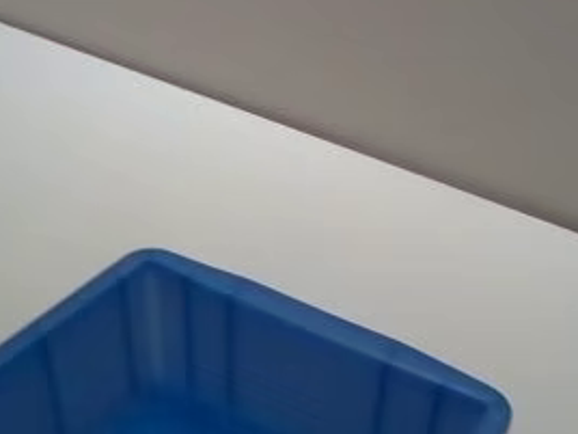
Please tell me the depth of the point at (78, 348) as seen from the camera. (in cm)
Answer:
34.0 cm
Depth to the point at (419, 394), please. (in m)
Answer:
0.314 m
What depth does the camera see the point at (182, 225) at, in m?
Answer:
0.509 m
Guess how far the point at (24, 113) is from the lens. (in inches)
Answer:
24.2 in
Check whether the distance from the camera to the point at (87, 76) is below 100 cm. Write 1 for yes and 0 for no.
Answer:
1
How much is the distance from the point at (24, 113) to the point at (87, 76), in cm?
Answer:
7.0 cm
